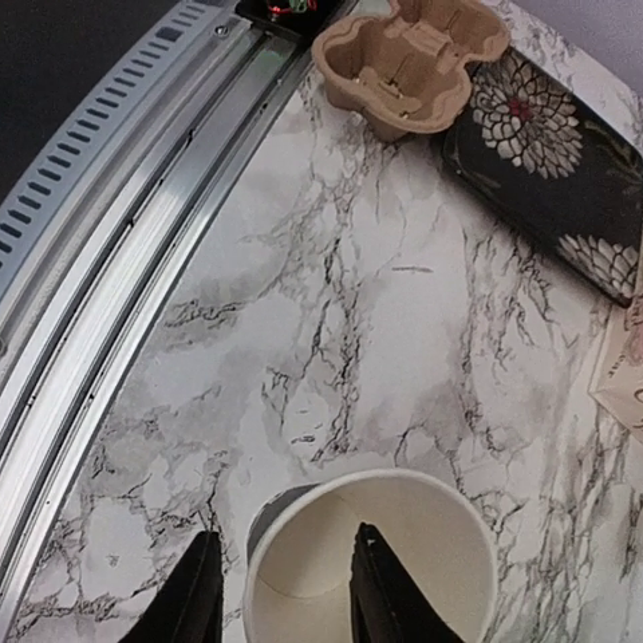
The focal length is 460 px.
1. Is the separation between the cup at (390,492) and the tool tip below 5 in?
yes
